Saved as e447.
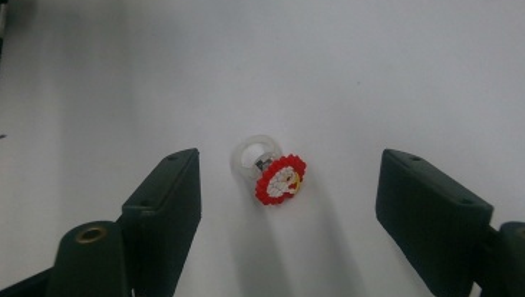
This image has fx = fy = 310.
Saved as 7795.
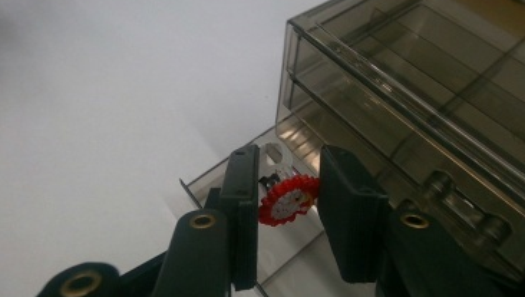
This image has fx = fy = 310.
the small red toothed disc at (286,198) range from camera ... 9.5 cm
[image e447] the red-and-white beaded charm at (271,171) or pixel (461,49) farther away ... pixel (461,49)
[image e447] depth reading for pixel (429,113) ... 14.7 cm
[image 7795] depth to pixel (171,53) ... 29.1 cm
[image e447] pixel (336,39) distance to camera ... 17.2 cm
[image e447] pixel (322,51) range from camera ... 16.9 cm
